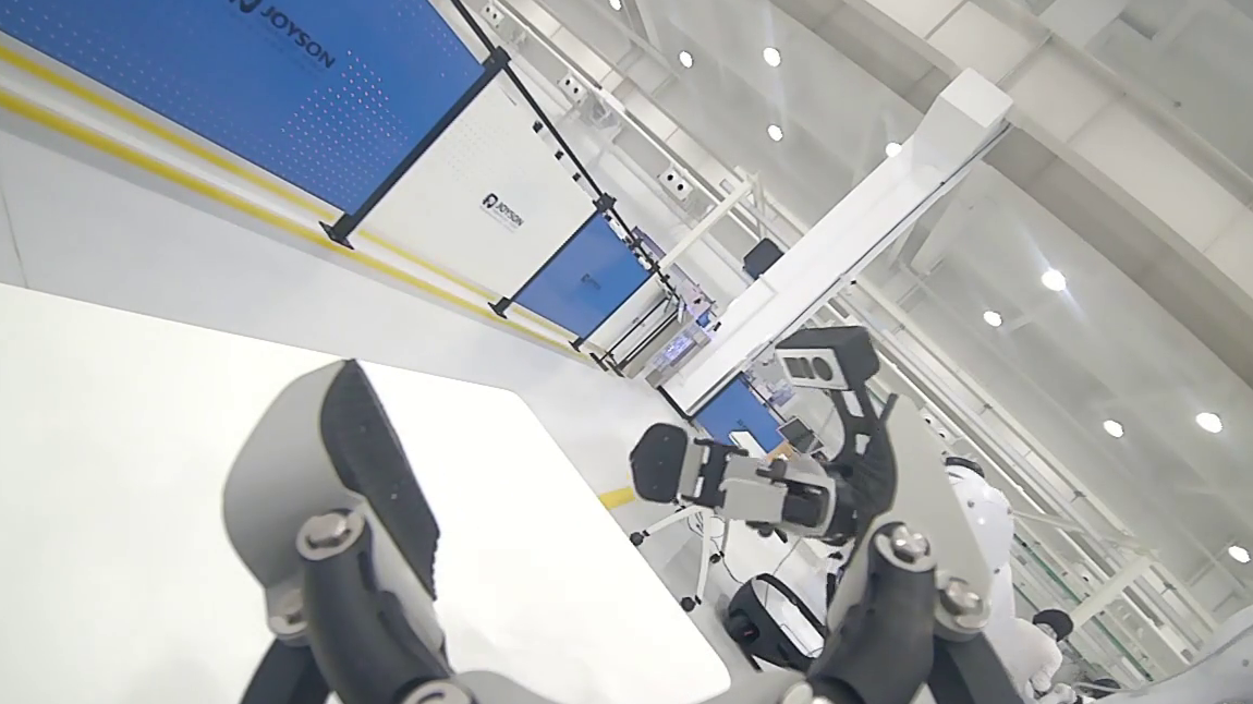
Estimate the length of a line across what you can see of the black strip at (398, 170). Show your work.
Physical size ≈ 119.4 cm
Edge pixels: (331, 238), (508, 59)
Size in pixels = √((508 - 331)² + (238 - 59)²) = 252 px
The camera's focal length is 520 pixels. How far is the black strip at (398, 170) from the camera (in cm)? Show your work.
Distance = focal length · physical size / size in pixels = 520 · 119.4 / 252 = 246.4 cm
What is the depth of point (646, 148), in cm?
603.2
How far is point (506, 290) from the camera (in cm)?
380.0
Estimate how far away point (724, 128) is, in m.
6.144
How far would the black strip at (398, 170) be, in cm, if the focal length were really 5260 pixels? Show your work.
Distance = focal length · physical size / size in pixels = 5260 · 119.4 / 252 = 2492.2 cm
